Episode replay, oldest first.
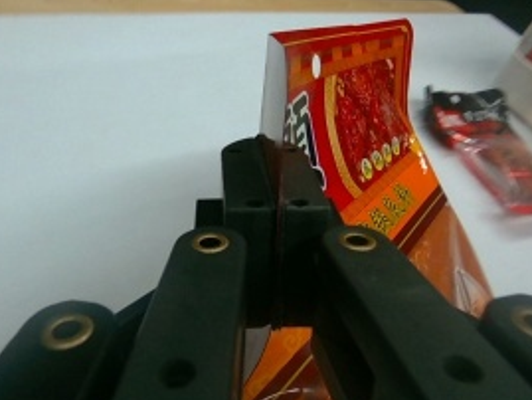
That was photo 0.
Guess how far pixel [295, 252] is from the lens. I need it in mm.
88 millimetres
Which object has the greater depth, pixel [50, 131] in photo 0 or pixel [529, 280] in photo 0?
pixel [529, 280] in photo 0
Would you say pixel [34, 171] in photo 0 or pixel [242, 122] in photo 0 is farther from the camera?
pixel [242, 122] in photo 0
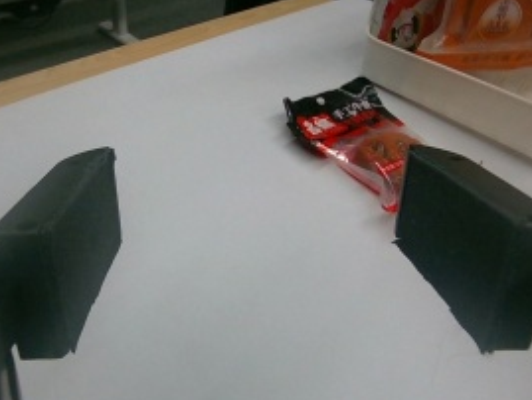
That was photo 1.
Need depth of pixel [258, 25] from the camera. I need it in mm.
551 millimetres
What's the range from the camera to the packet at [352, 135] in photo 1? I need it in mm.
374 millimetres
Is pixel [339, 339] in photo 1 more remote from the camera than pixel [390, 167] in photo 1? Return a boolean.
false
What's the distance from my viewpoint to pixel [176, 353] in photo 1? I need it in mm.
230 millimetres
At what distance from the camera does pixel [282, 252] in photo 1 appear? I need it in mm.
289 millimetres
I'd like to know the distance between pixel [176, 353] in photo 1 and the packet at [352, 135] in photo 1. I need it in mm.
234 millimetres
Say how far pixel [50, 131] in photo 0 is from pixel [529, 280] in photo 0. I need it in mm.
344 millimetres
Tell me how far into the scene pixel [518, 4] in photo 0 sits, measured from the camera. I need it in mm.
1159 millimetres
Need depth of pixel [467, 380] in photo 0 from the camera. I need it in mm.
53 millimetres
